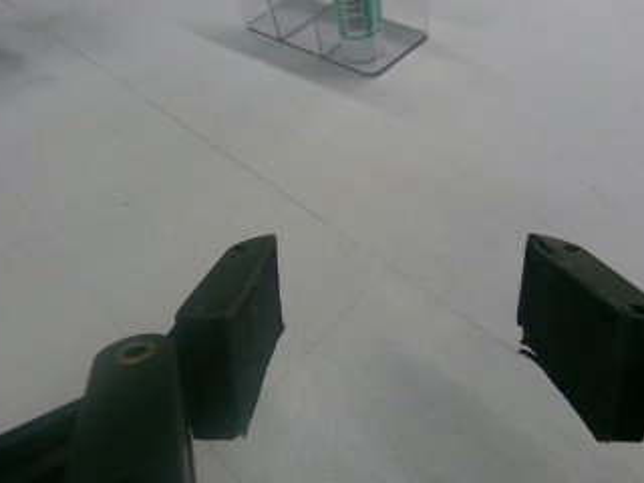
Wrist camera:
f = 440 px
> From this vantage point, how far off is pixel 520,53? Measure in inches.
9.9 in
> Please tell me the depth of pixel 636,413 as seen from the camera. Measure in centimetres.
6.7 cm
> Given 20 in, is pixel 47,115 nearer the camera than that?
yep
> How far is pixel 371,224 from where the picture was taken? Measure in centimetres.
19.5 cm
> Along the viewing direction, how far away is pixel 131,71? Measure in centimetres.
31.4 cm
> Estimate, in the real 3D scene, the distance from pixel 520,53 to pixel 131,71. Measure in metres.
0.257 m
